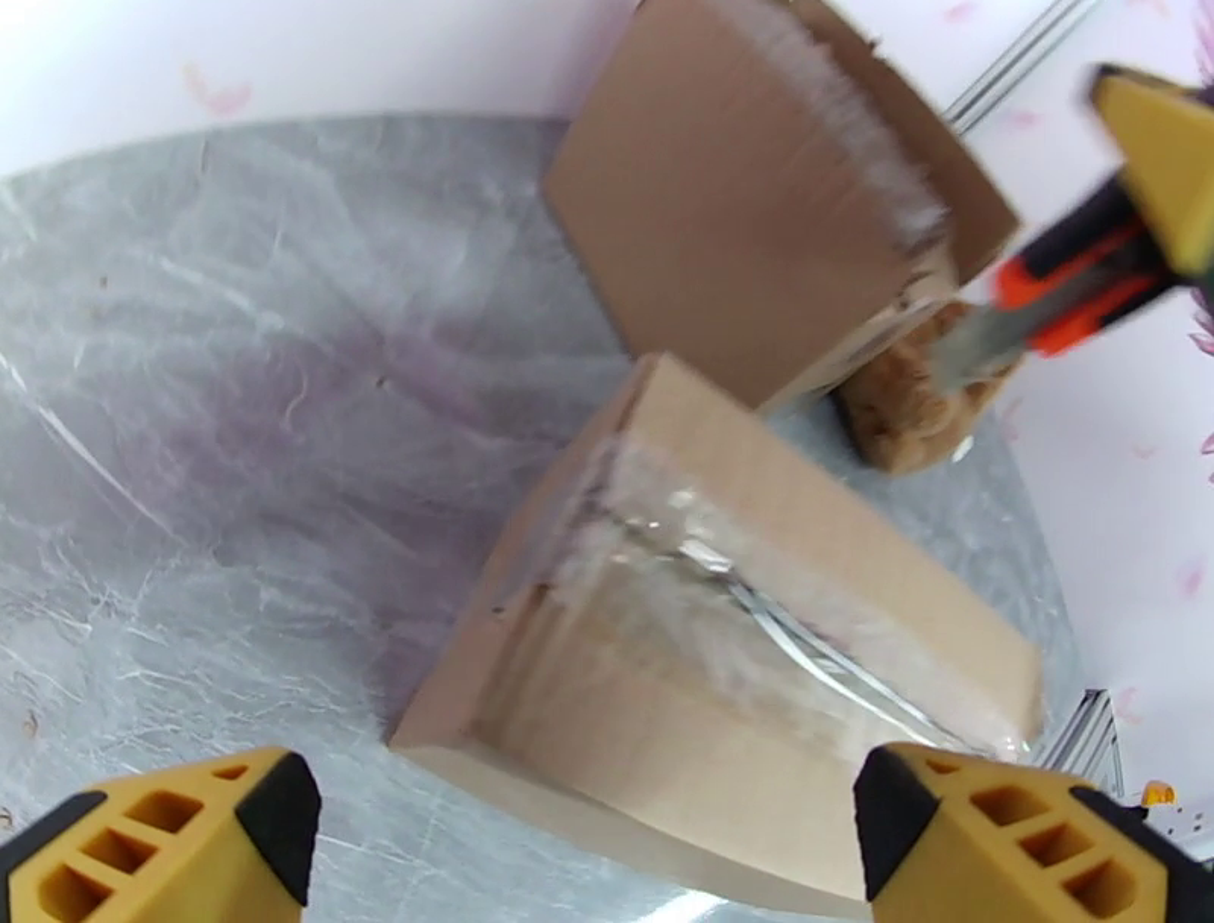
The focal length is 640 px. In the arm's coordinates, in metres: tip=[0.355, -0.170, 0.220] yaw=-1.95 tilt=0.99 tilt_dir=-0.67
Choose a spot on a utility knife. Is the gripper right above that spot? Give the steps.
Utility knife: pixel (1070, 289)
Where the gripper would land: (513, 779)
Error right in the image ≈ 0.096 m
Error up in the image ≈ 0.094 m
Image right, in the arm's axes = (cos(yaw), sin(yaw)) = (cos(-1.95), sin(-1.95)) = (-0.370, -0.929)
Image up, in the arm's axes = (-sin(yaw), cos(yaw)) = (0.929, -0.370)
Move = error right × image right + error up × image up = 0.096 × (-0.370, -0.929) + 0.094 × (0.929, -0.370) = (0.052, -0.124) m
New position = tip + move = (0.355, -0.170) + (0.052, -0.124) = (0.407, -0.294) m
Distance to move = √(0.052² + (-0.124)²) = 0.134 m
Lined up (within 0.02 m)? 0.134 ≥ 0.02, so no
